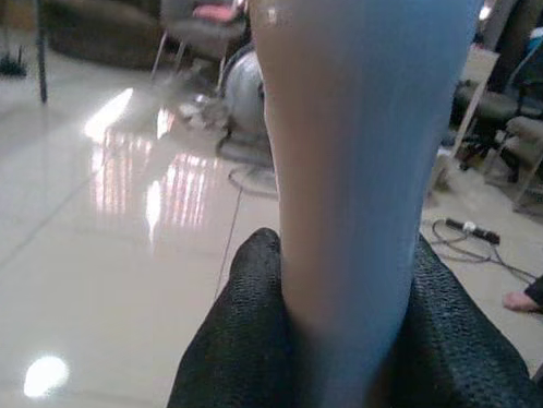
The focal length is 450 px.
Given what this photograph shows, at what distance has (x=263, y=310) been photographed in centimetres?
6.6

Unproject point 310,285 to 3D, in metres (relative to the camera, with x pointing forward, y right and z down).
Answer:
(0.064, 0.006, 0.012)

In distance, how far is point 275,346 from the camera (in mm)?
61

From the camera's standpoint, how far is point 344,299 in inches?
2.45

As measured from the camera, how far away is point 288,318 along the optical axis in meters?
0.07

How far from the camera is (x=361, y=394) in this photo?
0.07m

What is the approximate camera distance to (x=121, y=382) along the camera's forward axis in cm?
85.0

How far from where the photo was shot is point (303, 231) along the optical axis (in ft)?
0.20

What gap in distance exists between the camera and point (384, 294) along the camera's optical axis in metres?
0.06

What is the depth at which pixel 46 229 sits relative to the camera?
4.025 ft

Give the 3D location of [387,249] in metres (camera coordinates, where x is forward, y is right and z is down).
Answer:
(0.058, 0.016, 0.006)
